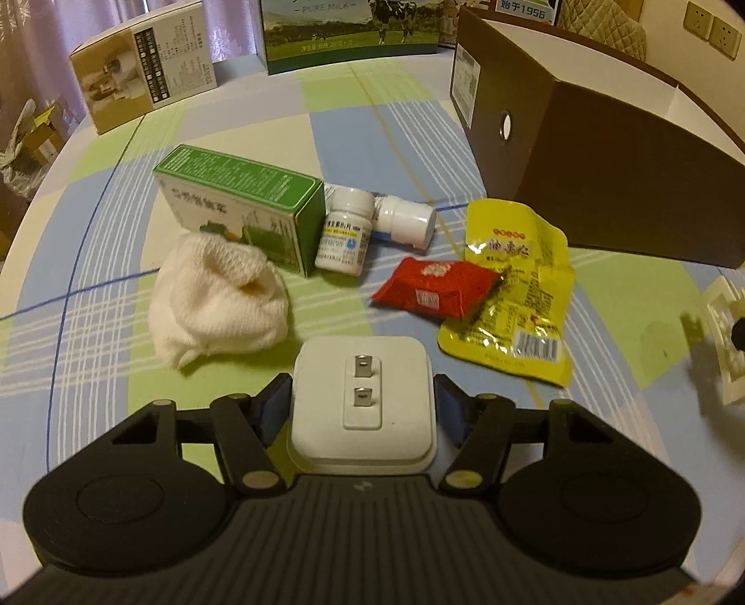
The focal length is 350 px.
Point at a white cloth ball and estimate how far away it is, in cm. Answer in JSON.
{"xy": [218, 298], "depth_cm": 14.2}
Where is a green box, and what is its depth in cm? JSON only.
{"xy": [242, 205], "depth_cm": 17.3}
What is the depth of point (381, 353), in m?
0.143
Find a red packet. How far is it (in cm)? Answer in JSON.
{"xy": [437, 289], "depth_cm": 16.9}
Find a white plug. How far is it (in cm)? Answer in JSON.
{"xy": [363, 399], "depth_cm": 12.8}
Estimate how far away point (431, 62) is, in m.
0.426
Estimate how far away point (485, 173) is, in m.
0.250
